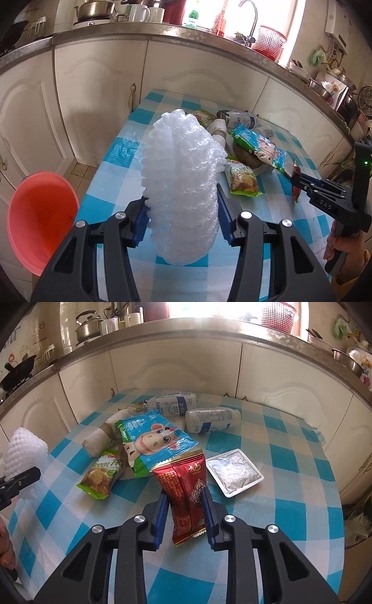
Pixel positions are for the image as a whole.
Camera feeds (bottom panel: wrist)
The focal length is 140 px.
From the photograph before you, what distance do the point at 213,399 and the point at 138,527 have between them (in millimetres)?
345

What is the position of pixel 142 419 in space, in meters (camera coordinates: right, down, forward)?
(-0.066, -0.054, 0.201)

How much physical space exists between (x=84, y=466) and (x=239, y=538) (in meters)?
0.24

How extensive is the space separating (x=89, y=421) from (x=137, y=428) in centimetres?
20.7

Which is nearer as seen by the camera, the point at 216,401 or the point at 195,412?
the point at 195,412

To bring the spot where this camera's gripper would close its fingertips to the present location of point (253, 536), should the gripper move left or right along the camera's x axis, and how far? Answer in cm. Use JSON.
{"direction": "right", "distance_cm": 3.7}

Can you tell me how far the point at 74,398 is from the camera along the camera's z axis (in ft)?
1.71

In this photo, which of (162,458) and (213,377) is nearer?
(162,458)

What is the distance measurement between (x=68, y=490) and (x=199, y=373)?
0.39 m

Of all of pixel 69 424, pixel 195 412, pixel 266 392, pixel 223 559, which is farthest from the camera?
pixel 69 424

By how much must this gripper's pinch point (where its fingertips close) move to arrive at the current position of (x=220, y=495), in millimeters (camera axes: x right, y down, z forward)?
(39, 11, 35)

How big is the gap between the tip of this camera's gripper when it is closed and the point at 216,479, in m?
0.05

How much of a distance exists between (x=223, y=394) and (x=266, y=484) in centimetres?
28.8

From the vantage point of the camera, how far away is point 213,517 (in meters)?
0.08

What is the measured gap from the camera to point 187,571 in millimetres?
104

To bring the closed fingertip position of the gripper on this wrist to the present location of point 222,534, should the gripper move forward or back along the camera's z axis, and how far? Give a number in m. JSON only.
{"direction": "back", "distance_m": 0.060}

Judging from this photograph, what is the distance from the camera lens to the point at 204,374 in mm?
338

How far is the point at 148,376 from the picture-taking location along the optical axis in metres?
0.38

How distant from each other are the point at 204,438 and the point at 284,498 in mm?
157

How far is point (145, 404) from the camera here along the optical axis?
24.1 cm

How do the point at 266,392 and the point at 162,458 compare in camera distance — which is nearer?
the point at 162,458

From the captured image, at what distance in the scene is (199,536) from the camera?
0.13 meters

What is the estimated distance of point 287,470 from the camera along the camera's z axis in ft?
0.61

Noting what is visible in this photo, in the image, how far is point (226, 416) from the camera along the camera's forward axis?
0.734 ft

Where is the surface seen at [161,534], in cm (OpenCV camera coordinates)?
(-1.5, 4.7, 7.6)

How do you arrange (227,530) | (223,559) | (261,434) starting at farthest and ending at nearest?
(261,434) > (223,559) > (227,530)

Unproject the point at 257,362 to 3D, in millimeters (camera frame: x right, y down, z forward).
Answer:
(174, -233, 268)
